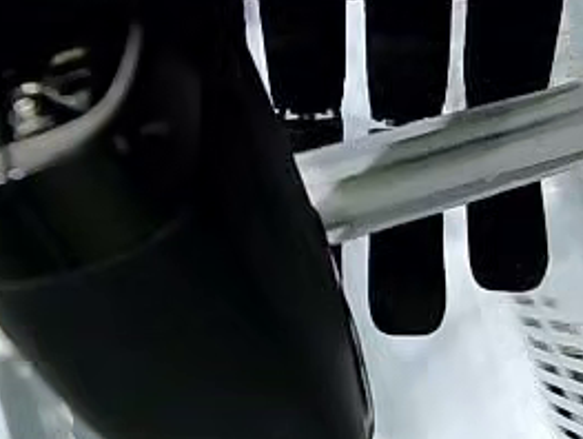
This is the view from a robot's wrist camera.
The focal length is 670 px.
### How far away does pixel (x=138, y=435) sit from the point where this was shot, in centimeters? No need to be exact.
8 cm.

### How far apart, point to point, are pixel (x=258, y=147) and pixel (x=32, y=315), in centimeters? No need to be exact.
Just about 3 cm.

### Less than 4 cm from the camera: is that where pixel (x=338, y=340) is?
no

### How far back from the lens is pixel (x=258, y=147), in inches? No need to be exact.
Depth: 3 in.

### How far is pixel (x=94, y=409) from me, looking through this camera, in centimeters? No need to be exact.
I'd say 7 cm.

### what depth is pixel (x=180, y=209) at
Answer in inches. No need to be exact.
2 in.

